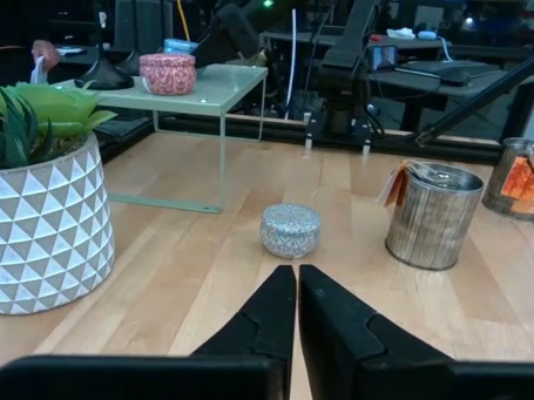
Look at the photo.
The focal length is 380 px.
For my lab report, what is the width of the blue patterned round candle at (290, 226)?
That'd be about 5.9 cm.
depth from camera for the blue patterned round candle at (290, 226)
Looks like 37.3 cm.
